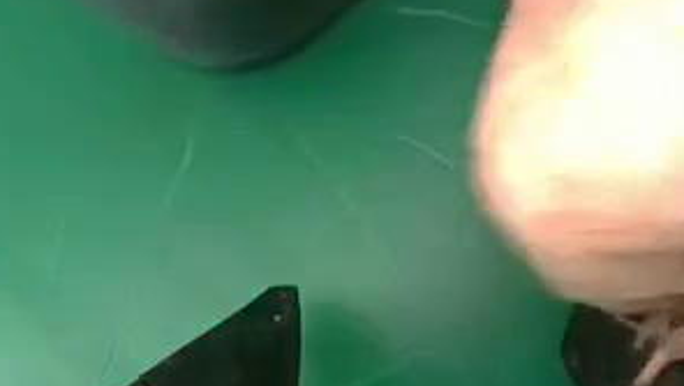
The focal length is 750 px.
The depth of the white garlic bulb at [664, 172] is 3.0 inches.
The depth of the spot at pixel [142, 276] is 5.0 inches.
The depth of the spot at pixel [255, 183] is 4.9 inches.
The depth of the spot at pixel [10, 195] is 5.3 inches.
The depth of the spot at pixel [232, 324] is 3.5 inches.
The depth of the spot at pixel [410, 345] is 4.5 inches.
